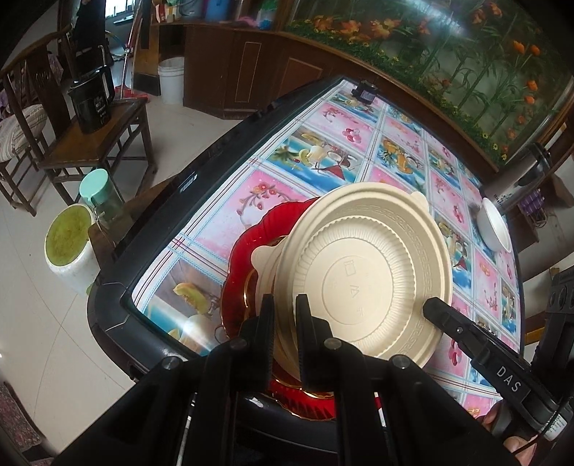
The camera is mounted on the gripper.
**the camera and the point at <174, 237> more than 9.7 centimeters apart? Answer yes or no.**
yes

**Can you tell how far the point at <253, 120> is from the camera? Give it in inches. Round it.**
Estimated at 13 inches.

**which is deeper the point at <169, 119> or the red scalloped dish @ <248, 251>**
The point at <169, 119>, I'd say.

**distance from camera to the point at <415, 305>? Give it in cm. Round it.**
Estimated at 16 centimeters.

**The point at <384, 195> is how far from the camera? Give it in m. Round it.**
Its depth is about 0.14 meters.

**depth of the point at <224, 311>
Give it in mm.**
Looks like 145 millimeters.

